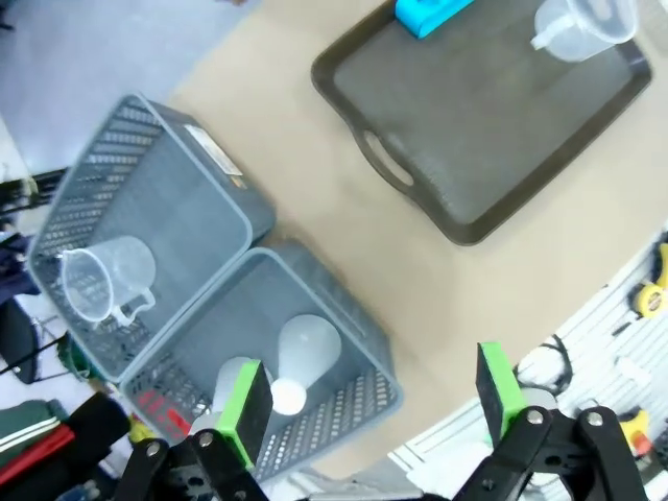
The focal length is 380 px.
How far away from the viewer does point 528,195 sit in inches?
15.85

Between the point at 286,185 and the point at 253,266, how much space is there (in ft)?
0.36

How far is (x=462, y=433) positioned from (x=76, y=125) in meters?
1.95

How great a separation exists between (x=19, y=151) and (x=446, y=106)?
7.340ft

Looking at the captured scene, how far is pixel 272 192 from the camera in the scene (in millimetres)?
470

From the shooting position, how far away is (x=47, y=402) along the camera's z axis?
3.098 feet

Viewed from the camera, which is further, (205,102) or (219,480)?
(205,102)

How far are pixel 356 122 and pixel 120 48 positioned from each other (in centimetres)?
156.4

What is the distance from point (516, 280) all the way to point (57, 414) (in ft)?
4.40

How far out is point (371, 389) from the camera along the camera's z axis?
442mm

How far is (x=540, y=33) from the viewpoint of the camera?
1.082ft

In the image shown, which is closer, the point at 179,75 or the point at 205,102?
the point at 205,102

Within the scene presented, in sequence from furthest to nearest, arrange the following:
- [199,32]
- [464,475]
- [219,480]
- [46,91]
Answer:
1. [46,91]
2. [199,32]
3. [464,475]
4. [219,480]

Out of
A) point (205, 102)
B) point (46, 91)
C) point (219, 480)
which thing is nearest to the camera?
point (219, 480)

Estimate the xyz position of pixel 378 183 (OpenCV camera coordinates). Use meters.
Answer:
(0.051, -0.089, 0.451)

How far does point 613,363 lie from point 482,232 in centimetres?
47.9

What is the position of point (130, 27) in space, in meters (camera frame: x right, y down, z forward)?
(-0.924, -1.030, 1.306)

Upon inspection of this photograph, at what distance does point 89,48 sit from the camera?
1.35 meters

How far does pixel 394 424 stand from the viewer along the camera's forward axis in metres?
0.52

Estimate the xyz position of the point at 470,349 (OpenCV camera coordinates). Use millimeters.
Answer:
(182, 126, 483)

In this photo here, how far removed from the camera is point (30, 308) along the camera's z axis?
1.58m

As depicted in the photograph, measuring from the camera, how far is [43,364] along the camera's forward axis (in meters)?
1.63

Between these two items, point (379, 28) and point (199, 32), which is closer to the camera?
point (379, 28)
